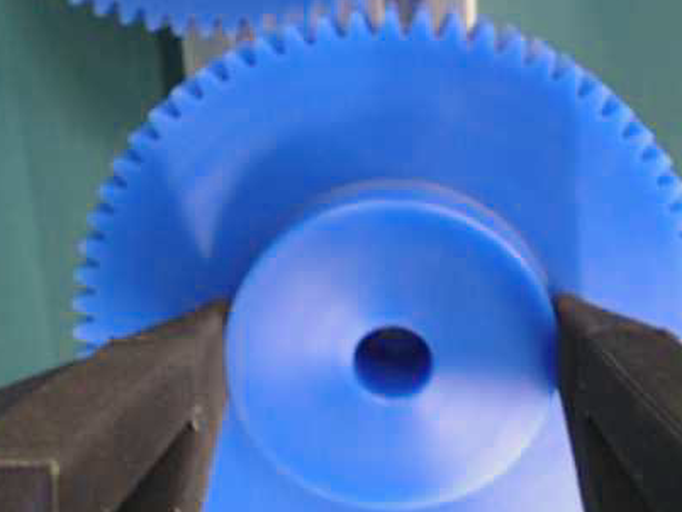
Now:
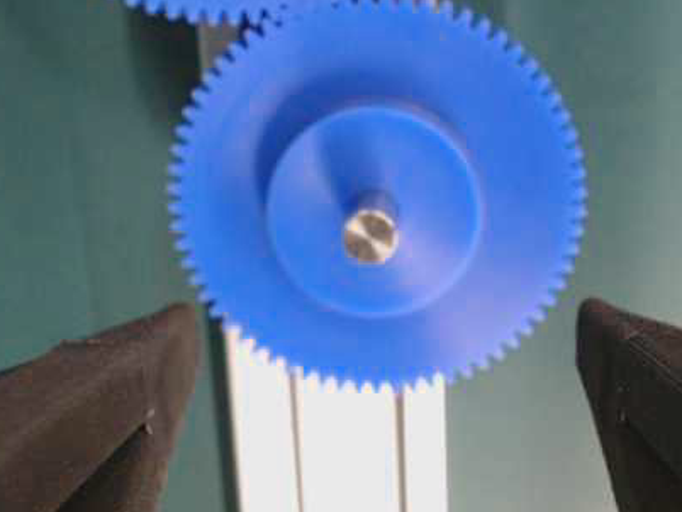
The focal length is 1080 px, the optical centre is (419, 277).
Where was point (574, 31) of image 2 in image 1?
[636, 43]
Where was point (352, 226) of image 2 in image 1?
moved
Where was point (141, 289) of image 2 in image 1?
hidden
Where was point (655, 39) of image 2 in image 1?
out of view
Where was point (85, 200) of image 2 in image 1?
[50, 249]
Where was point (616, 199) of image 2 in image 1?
out of view
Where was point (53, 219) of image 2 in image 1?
[11, 271]
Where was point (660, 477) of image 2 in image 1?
on the gripper
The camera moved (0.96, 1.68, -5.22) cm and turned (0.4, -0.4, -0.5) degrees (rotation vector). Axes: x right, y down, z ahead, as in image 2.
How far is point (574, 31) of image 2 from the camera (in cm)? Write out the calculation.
In image 1: (636, 43)
Lens distortion: small
Corrected for the turn = (636, 43) rotated by (-0.4, 0.4, 0.5) degrees = (646, 52)
Shift in x = 646 − 574 = 72 px
Pixels from centre = 646 − 419 = 227 px
Depth = (focal length × move right − pixels from centre × move ahead) / shift = (1080 × 0.96 − 227 × (-5.22)) / 72 = (1036.8 − (-1184.94)) / 72 = 2221.74 / 72 = 30.9 cm
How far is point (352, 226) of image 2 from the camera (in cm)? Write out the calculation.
In image 1: it moved, so can't triangulate
Depth ≈ 23.2 cm
